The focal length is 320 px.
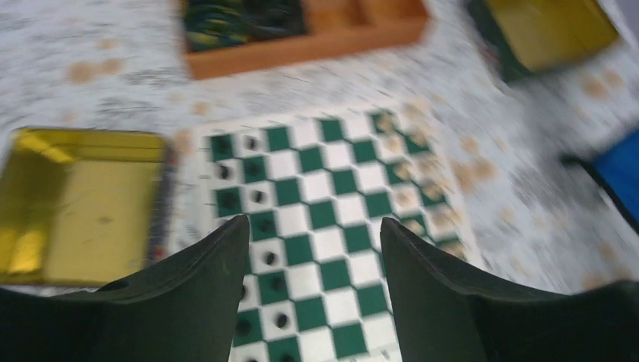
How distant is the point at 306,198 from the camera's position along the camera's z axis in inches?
16.16

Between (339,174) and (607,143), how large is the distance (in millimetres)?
389

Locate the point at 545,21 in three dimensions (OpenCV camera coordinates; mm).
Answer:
(364, -265, 520)

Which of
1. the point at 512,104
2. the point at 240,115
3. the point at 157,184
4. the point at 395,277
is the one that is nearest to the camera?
the point at 395,277

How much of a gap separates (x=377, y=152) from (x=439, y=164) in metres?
0.085

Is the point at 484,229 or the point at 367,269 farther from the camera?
the point at 484,229

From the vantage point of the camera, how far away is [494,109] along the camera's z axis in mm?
470

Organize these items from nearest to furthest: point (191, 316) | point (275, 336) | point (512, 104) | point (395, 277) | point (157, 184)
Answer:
point (191, 316)
point (395, 277)
point (275, 336)
point (157, 184)
point (512, 104)

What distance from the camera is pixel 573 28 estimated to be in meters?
0.512

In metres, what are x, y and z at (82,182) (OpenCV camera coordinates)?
(-0.295, -0.002, 0.396)

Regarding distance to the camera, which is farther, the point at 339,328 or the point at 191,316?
the point at 339,328

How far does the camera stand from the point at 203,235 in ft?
1.276

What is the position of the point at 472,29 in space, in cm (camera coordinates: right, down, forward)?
(23.8, -24.4, 50.6)

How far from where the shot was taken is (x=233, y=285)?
4.95 inches

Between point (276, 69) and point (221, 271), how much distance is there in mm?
405

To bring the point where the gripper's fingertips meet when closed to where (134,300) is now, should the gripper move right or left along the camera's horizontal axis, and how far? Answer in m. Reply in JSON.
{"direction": "left", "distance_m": 0.033}

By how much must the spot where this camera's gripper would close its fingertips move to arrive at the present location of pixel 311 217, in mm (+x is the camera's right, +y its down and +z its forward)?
(-10, 22, 255)

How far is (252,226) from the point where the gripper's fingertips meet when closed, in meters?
0.262

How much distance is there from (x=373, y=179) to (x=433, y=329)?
1.126 ft

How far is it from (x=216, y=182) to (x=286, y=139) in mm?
106

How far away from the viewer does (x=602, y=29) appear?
0.472 metres

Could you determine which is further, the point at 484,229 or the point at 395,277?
the point at 484,229

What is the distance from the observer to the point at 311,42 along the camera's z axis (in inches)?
16.98

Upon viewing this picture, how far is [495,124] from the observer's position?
46.3 cm

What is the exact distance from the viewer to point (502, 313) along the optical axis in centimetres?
5.4

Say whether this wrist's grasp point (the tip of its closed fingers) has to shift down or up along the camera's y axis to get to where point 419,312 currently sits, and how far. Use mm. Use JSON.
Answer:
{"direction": "down", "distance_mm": 20}

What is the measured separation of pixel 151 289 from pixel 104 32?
537mm
